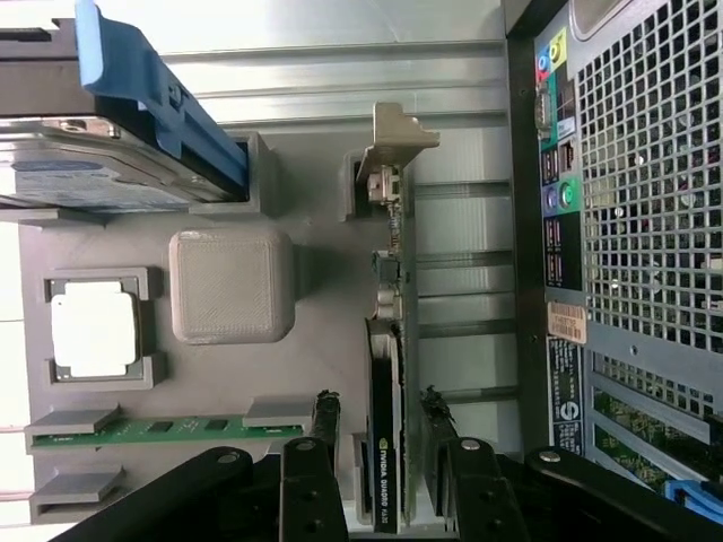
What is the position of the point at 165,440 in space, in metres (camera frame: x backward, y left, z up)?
(-0.220, 0.097, -0.082)

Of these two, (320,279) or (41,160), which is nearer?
(41,160)

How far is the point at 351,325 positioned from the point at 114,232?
140mm

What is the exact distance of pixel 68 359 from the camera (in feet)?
0.750

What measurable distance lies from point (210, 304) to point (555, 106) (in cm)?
19.4

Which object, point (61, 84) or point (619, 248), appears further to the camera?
point (619, 248)

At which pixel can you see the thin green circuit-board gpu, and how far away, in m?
(392,340), 0.177 m

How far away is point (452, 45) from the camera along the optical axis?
0.250m

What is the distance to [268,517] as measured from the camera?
0.095m

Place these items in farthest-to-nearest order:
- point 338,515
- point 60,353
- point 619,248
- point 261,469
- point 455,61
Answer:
1. point 455,61
2. point 60,353
3. point 619,248
4. point 261,469
5. point 338,515

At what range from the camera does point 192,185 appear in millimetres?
170

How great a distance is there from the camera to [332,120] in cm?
25.1

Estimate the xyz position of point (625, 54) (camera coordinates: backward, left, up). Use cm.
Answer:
(-16.4, -9.9, 8.2)

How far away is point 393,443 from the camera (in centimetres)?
17.6

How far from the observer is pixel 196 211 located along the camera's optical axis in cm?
20.7

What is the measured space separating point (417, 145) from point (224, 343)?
76 millimetres

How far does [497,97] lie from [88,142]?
0.215m

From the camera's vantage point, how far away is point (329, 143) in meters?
0.247
